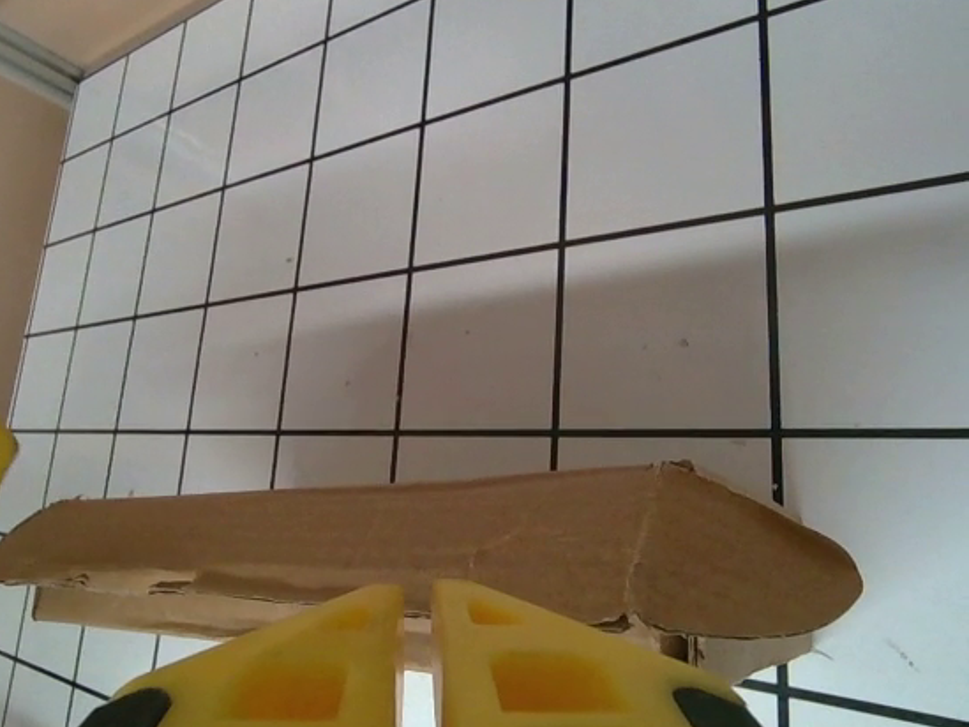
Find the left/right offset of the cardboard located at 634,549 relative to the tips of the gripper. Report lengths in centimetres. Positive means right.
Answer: 4.3
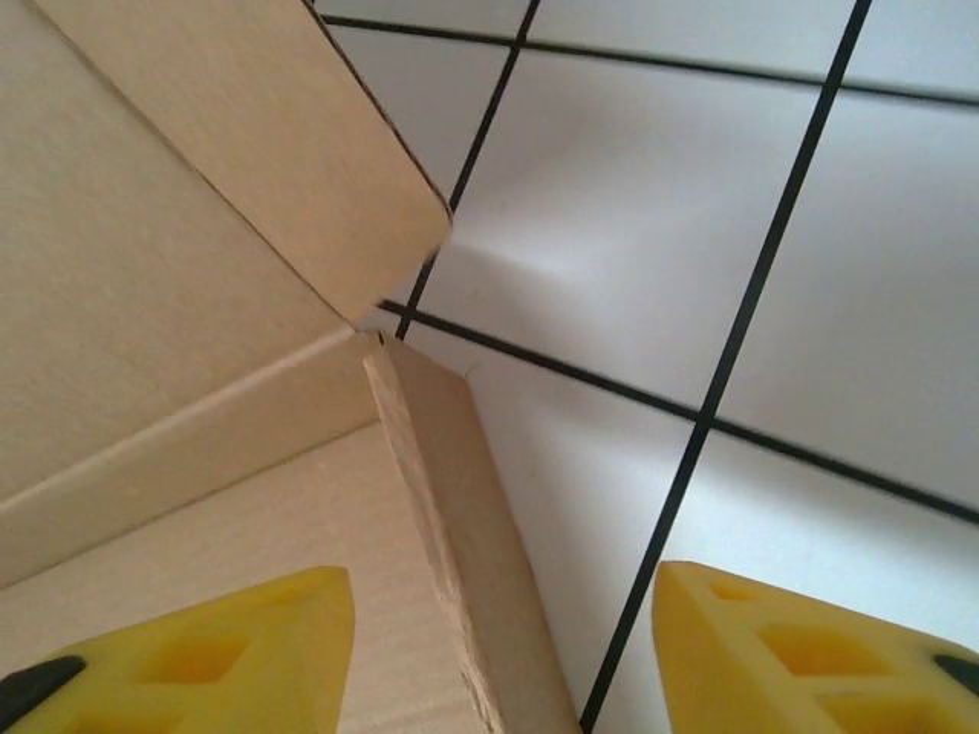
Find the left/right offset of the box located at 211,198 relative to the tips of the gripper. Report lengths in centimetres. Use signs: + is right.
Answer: -5.2
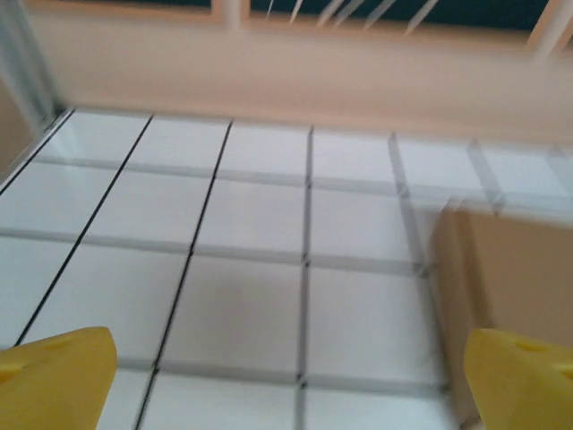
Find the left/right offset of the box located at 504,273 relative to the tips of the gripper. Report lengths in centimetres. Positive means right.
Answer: 15.0
